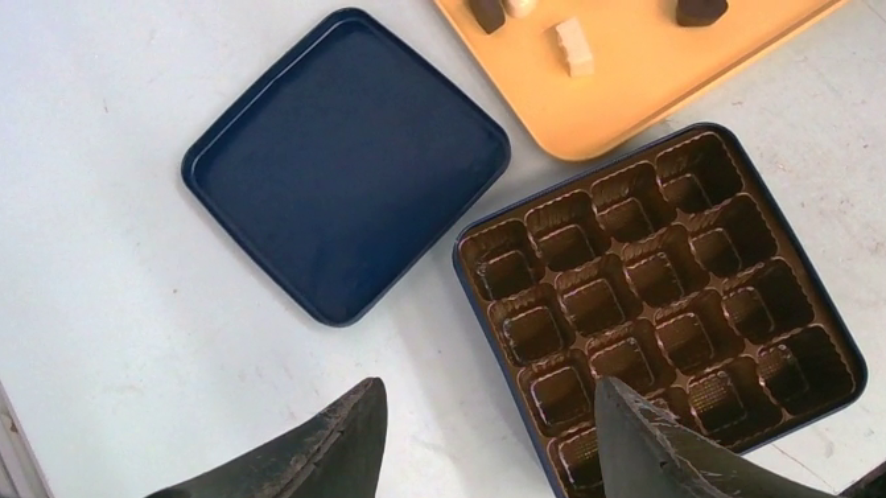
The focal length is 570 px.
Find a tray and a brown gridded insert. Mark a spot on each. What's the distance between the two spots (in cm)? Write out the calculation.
Tray: pixel (351, 155), depth ~ 41.4 cm
Brown gridded insert: pixel (639, 278), depth ~ 36.3 cm
Gap in the image plane ~ 21.9 cm
Depth gap = 41.4 - 36.3 = 5.1 cm
Straight-line distance = sqrt(gap in the image plane**2 + depth gap**2) = sqrt(21.9**2 + 5.1**2) = 22.5 cm
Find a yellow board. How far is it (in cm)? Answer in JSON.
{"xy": [663, 60], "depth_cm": 40.4}
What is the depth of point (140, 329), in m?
0.41
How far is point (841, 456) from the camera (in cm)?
35.2
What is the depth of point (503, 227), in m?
0.35
